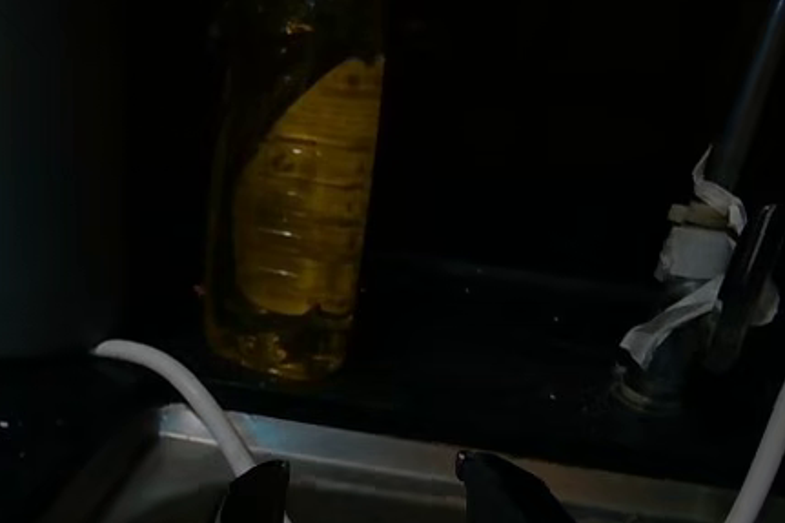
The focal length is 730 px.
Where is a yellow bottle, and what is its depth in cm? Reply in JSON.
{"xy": [297, 150], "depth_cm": 36.1}
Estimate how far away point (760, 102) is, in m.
0.319
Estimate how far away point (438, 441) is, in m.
0.362
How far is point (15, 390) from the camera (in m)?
0.337
